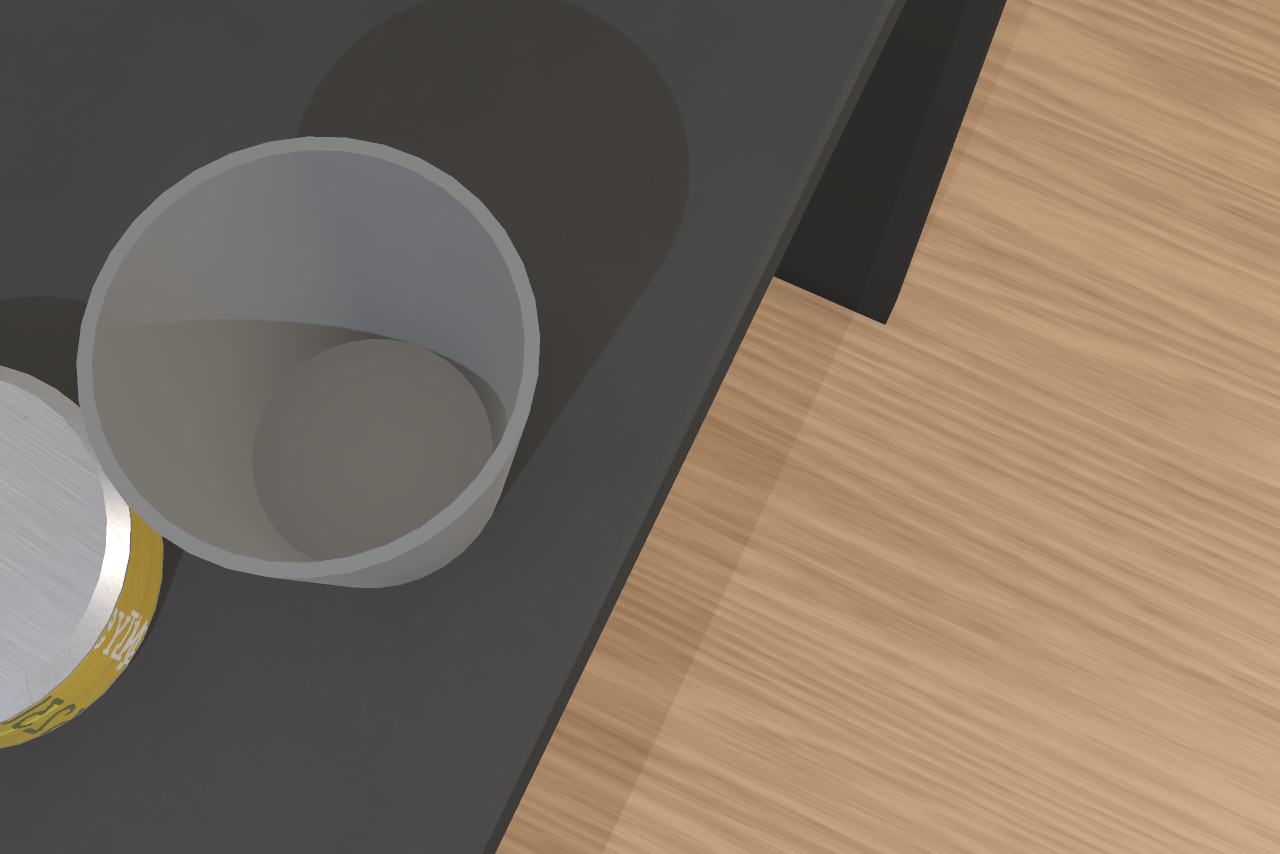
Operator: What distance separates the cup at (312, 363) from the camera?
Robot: 0.433 m
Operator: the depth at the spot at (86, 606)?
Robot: 0.387 m
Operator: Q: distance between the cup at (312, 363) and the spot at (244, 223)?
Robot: 0.062 m
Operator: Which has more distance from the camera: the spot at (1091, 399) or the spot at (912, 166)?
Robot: The spot at (1091, 399)
